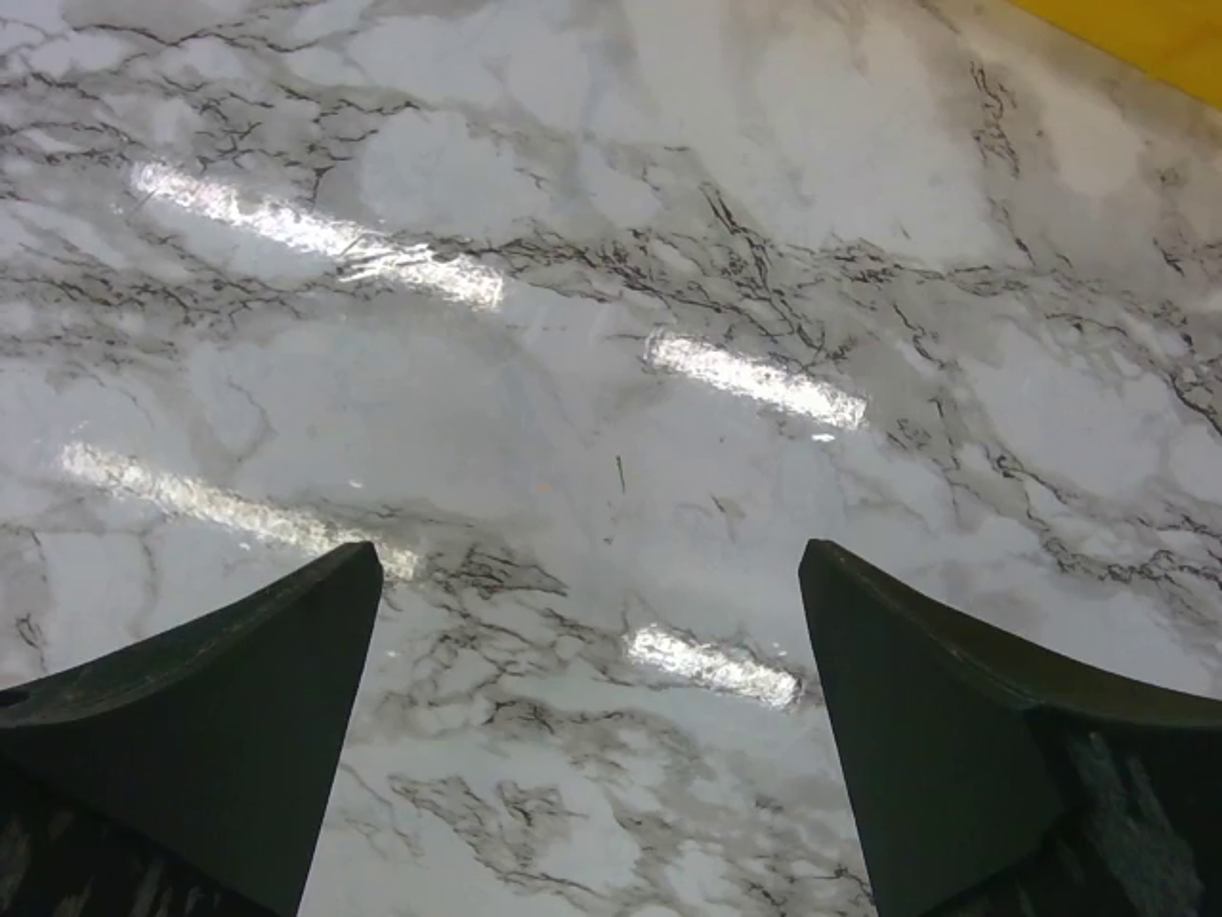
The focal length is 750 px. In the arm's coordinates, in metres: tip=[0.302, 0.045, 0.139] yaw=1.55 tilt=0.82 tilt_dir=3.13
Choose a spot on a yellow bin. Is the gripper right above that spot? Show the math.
Yellow bin: pixel (1165, 37)
Spot straight below the gripper: (601, 499)
Gap right in the image ~ 0.183 m
Gap up in the image ~ 0.150 m
Image right, in the arm's axes = (cos(yaw), sin(yaw)) = (cos(1.55), sin(1.55)) = (0.021, 1.000)
Image up, in the arm's axes = (-sin(yaw), cos(yaw)) = (-1.000, 0.021)
Move = gap right * image right + gap up * image up = 0.183 * (0.021, 1.000) + 0.150 * (-1.000, 0.021) = (-0.146, 0.186) m
Target = tip + move = (0.302, 0.045) + (-0.146, 0.186) = (0.156, 0.231) m
Distance to move = sqrt((-0.146)**2 + 0.186**2) = 0.236 m
Lined up (within 0.02 m)? 0.236 >= 0.02, so no
